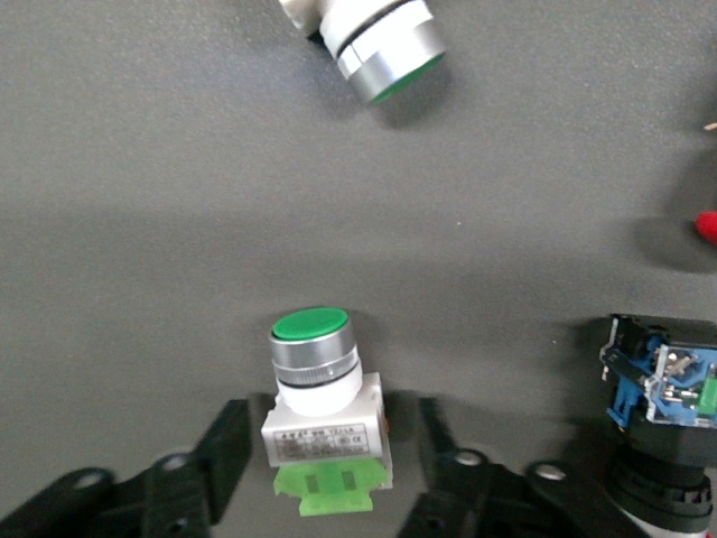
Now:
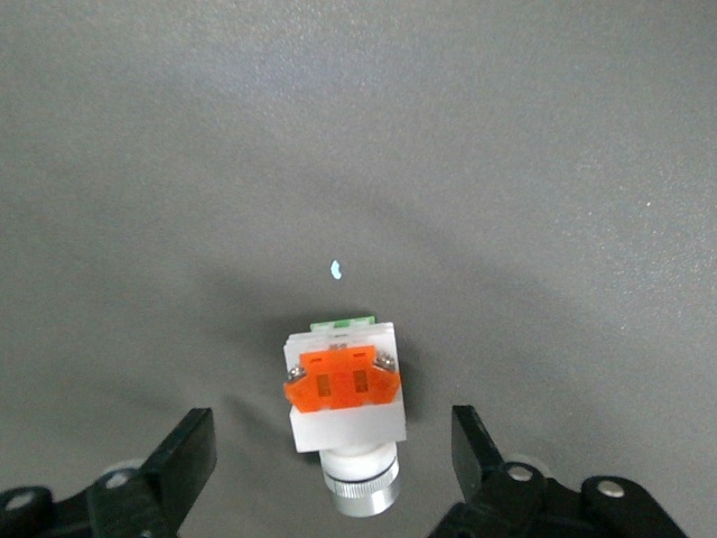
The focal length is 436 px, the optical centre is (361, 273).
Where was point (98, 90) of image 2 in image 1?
out of view
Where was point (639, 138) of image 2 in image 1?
out of view
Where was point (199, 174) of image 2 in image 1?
out of view
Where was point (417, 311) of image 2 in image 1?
out of view
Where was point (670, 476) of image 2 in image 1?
out of view
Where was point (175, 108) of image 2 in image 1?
out of view
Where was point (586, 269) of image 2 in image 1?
out of view
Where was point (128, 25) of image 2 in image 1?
out of view
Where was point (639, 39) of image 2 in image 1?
out of view
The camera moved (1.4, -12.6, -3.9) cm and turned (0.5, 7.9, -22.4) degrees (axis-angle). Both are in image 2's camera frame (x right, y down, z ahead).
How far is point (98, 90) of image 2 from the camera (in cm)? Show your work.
Match in image 1: out of view, so can't triangulate
Depth by eye: about 14.3 cm
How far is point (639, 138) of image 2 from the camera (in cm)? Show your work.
Match in image 1: out of view, so can't triangulate
Depth by eye: about 14.4 cm
